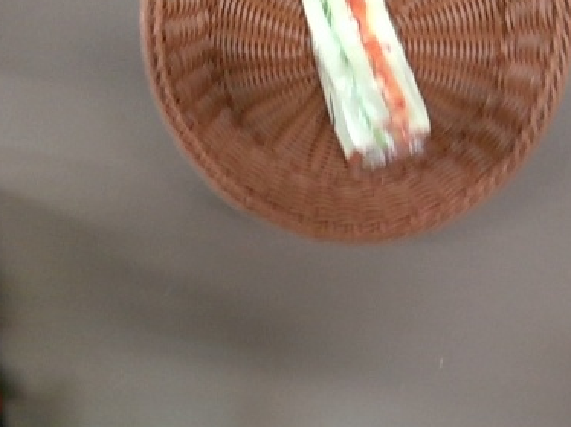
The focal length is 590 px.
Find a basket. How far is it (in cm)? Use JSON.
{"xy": [223, 134], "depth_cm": 46.2}
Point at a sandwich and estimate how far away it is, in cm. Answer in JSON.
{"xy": [364, 55], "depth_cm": 37.4}
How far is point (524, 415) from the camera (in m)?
0.62
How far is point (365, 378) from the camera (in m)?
0.60
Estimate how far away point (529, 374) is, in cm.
59.5
